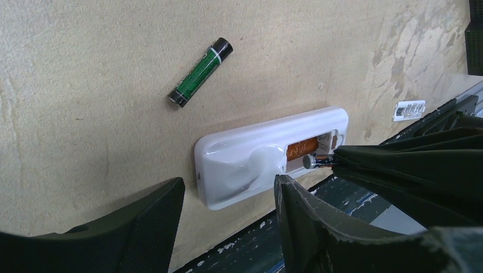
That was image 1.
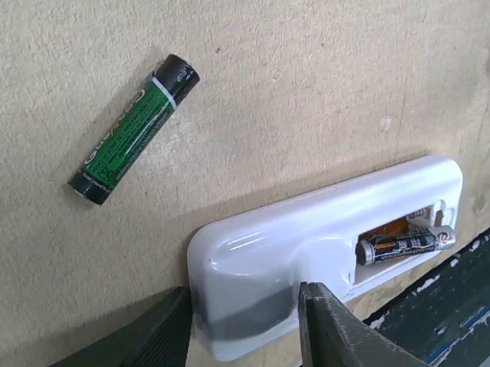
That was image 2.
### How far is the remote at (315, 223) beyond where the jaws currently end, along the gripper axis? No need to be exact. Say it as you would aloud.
Twenty millimetres.

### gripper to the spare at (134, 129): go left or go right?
Left.

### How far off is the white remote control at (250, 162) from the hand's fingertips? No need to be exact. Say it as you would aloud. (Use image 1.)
Fifteen millimetres.

